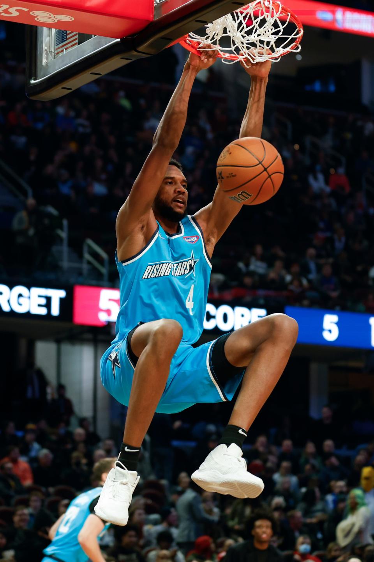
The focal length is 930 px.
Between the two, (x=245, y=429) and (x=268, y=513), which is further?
(x=268, y=513)

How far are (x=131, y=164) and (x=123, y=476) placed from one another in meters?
13.5

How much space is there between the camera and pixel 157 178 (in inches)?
192

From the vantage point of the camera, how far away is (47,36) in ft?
16.3

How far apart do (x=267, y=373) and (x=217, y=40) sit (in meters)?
1.92

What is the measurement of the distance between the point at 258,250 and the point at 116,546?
26.2ft

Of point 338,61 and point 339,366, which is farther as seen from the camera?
point 338,61

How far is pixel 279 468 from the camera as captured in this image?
537 inches

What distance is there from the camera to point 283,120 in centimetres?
2219

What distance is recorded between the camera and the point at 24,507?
9953 millimetres

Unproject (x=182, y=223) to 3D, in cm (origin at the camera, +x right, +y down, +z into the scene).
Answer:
(-3, -33, 537)

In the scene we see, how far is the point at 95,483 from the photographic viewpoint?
987 centimetres

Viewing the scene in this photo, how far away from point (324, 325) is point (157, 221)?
33.1 feet

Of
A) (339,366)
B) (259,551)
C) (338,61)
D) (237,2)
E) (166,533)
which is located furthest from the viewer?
(338,61)

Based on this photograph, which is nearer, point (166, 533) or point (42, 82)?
point (42, 82)

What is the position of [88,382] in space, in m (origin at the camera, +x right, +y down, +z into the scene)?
(-1.84, 1.90, 17.38)

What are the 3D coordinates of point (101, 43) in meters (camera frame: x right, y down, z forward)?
(-0.42, -1.16, 4.55)

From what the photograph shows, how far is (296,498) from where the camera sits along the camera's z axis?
12.6 meters

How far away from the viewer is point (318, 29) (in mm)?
23094

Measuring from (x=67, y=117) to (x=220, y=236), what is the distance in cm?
1277

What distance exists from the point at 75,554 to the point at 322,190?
13.7 metres

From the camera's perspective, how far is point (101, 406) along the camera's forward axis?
17203mm

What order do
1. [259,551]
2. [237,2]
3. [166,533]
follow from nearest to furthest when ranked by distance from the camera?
[237,2]
[259,551]
[166,533]
